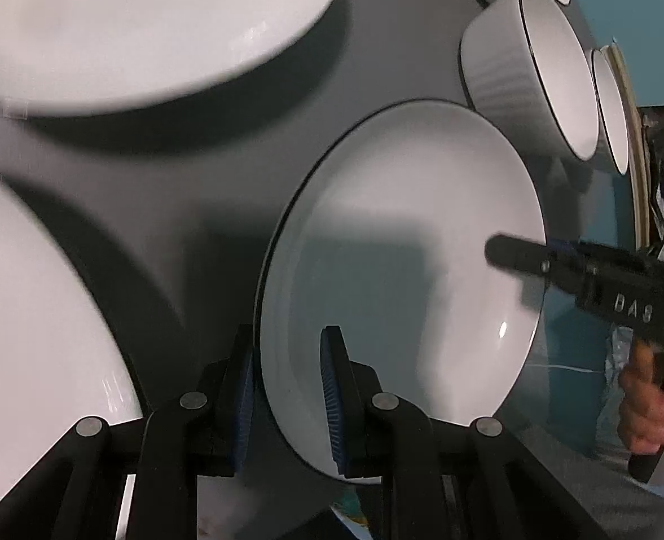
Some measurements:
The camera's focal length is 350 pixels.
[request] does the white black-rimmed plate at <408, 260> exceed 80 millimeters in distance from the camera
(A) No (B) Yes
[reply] B
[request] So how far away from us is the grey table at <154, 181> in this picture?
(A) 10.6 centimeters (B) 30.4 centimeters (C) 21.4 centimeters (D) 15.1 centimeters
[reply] A
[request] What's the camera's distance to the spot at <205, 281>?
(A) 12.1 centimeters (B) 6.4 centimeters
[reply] A
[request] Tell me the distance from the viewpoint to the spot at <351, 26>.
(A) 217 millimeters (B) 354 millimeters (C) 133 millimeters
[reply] C
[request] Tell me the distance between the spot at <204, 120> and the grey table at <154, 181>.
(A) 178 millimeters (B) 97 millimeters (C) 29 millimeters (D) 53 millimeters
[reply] C
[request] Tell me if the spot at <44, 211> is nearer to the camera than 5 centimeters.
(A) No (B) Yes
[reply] A
